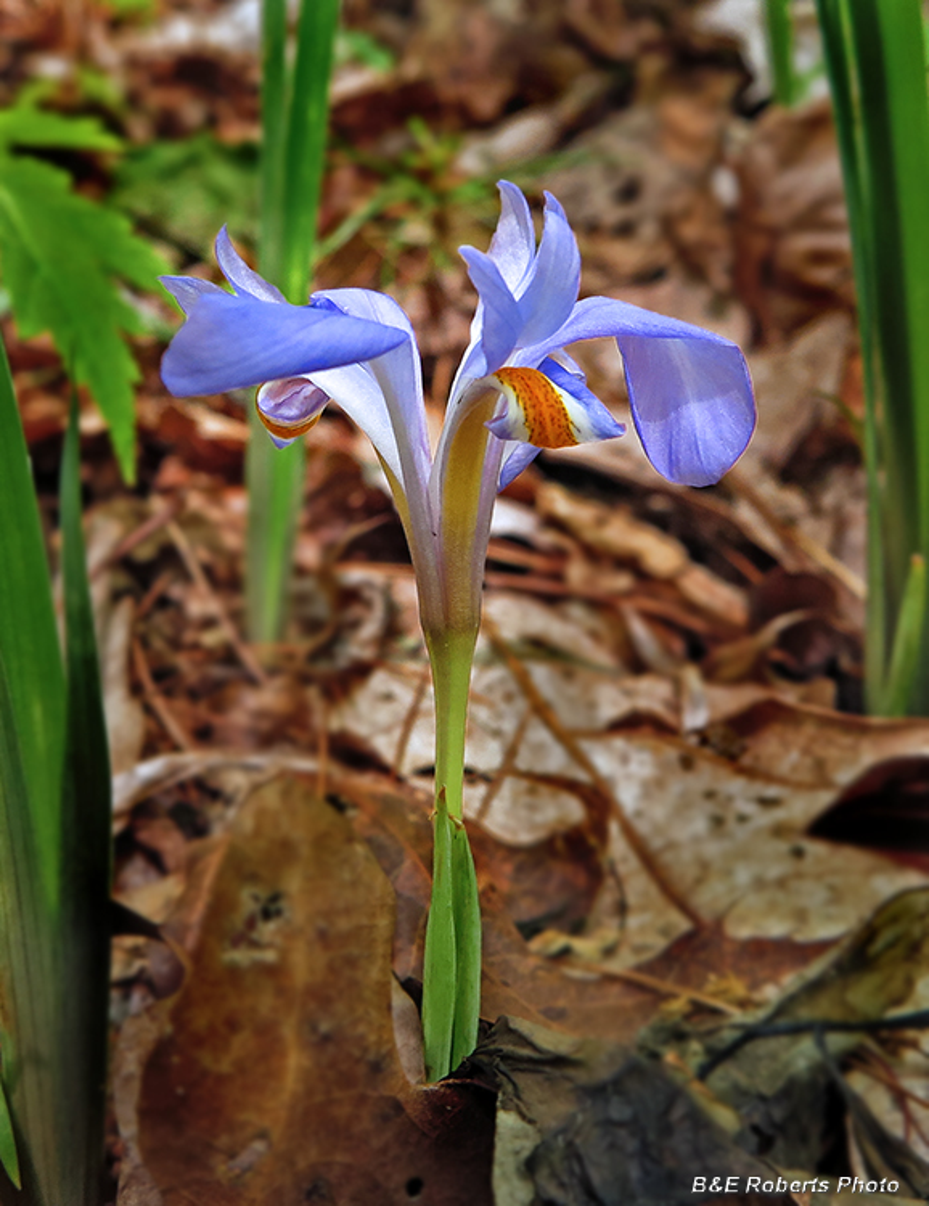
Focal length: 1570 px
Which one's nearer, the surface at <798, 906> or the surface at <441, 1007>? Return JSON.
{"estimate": "surface at <441, 1007>"}
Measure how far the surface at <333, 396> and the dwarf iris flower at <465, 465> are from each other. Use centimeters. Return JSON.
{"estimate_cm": 1.6}
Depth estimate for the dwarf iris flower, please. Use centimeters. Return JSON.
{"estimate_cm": 16.3}
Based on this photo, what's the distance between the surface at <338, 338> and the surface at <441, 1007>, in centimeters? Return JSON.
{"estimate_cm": 7.2}
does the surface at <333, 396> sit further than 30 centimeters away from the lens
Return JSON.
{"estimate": false}
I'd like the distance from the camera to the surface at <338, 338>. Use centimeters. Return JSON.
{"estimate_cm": 14.4}
